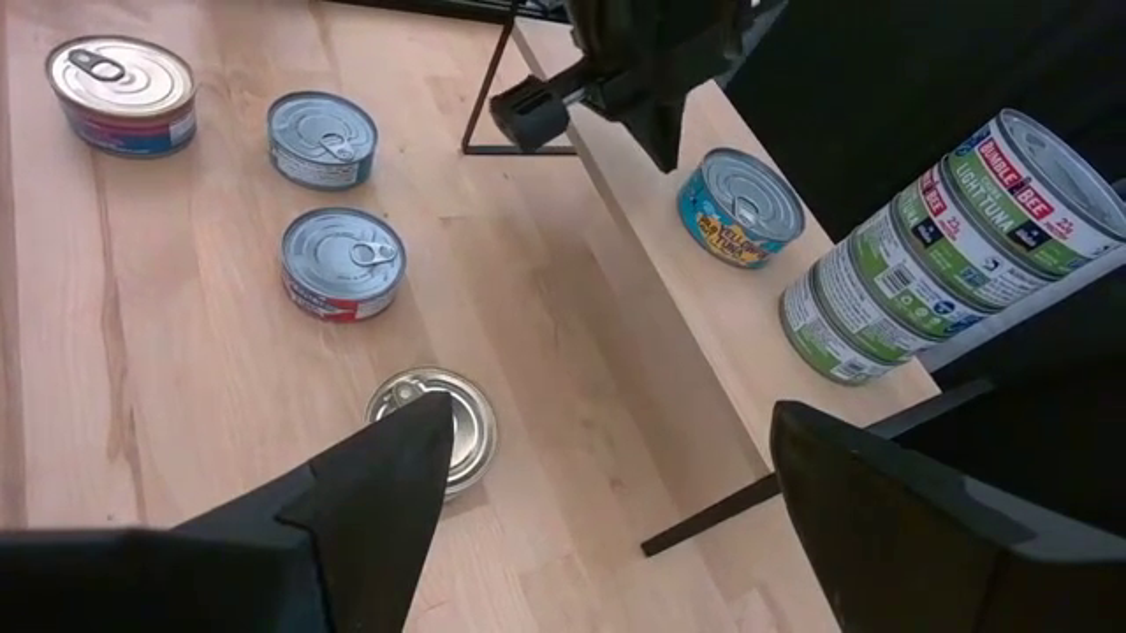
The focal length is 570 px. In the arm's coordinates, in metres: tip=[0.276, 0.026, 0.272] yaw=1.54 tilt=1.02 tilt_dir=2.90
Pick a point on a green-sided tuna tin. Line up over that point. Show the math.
Green-sided tuna tin: at (1045, 203)
Where the gripper would land: (423, 625)
Error right in the image ~ 0.216 m
Error up in the image ~ 0.142 m
Image right, in the arm's axes = (cos(yaw), sin(yaw)) = (cos(1.54), sin(1.54)) = (0.031, 1.000)
Image up, in the arm's axes = (-sin(yaw), cos(yaw)) = (-1.000, 0.031)
Move = error right * image right + error up * image up = 0.216 * (0.031, 1.000) + 0.142 * (-1.000, 0.031) = (-0.135, 0.220) m
New position = tip + move = (0.276, 0.026) + (-0.135, 0.220) = (0.141, 0.246) m
Length of the move = sqrt((-0.135)**2 + 0.220**2) = 0.258 m
Lined up already (within 0.02 m)? 0.258 >= 0.02, so no
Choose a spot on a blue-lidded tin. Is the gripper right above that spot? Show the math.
Blue-lidded tin: at (736, 201)
Where the gripper would land: (423, 625)
Error right in the image ~ 0.149 m
Error up in the image ~ 0.238 m
Image right, in the arm's axes = (cos(yaw), sin(yaw)) = (cos(1.54), sin(1.54)) = (0.031, 1.000)
Image up, in the arm's axes = (-sin(yaw), cos(yaw)) = (-1.000, 0.031)
Move = error right * image right + error up * image up = 0.149 * (0.031, 1.000) + 0.238 * (-1.000, 0.031) = (-0.233, 0.156) m
New position = tip + move = (0.276, 0.026) + (-0.233, 0.156) = (0.043, 0.182) m
Length of the move = sqrt((-0.233)**2 + 0.156**2) = 0.280 m
Lined up (within 0.02 m)? 0.280 >= 0.02, so no
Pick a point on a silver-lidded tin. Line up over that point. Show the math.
Silver-lidded tin: at (475, 445)
Where the gripper would land: (423, 625)
Error right in the image ~ 0.014 m
Error up in the image ~ 0.098 m
Image right, in the arm's axes = (cos(yaw), sin(yaw)) = (cos(1.54), sin(1.54)) = (0.031, 1.000)
Image up, in the arm's axes = (-sin(yaw), cos(yaw)) = (-1.000, 0.031)
Move = error right * image right + error up * image up = 0.014 * (0.031, 1.000) + 0.098 * (-1.000, 0.031) = (-0.098, 0.017) m
New position = tip + move = (0.276, 0.026) + (-0.098, 0.017) = (0.178, 0.043) m
Length of the move = sqrt((-0.098)**2 + 0.017**2) = 0.099 m
Lined up already (within 0.02 m)? 0.099 >= 0.02, so no
